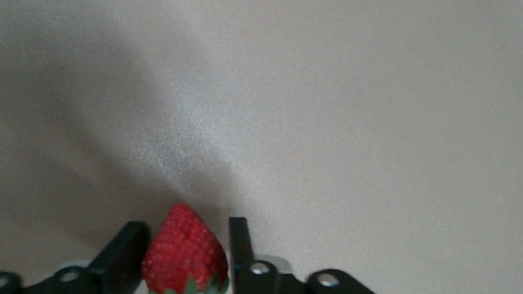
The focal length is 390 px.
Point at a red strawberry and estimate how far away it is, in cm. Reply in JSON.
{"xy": [185, 268], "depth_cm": 12.8}
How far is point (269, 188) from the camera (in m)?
0.163
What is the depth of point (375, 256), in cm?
17.8
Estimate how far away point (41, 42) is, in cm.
13.8
